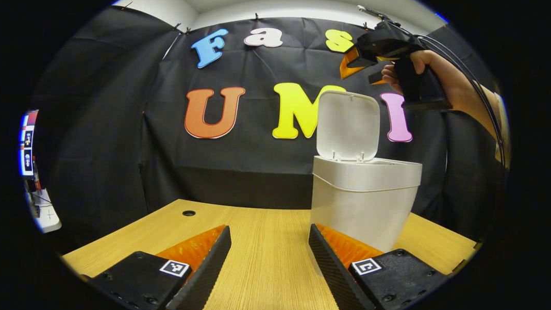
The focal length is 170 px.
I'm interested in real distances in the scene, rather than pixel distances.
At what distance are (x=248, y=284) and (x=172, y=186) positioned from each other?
0.636 metres

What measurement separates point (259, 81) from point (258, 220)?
658mm

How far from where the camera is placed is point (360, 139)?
38.6 cm

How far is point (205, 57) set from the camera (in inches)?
26.68

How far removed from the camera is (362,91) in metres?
0.697

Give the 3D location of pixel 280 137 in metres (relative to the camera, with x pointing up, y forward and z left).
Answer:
(0.080, 0.681, -0.019)

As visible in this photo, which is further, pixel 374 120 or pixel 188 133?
pixel 188 133

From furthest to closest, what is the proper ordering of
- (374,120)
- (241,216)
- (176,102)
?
(176,102) → (241,216) → (374,120)

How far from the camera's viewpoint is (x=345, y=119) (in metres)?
0.378

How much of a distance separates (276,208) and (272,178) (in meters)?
0.153

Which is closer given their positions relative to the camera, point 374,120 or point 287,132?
point 374,120

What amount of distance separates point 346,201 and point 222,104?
26.14 inches

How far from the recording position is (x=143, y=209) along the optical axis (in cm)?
59.4

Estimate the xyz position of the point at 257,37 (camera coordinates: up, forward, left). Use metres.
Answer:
(0.739, 0.685, 0.094)

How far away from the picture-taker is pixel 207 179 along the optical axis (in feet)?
2.178

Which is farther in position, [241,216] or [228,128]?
[228,128]

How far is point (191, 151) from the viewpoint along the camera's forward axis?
662 mm

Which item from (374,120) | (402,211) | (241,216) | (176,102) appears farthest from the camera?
(176,102)

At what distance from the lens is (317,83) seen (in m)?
0.693

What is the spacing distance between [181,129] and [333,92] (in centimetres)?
65.0

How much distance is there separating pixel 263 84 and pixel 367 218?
699 mm

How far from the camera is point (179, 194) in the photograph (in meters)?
0.665

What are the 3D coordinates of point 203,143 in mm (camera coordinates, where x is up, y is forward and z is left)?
(61, 666, 313)
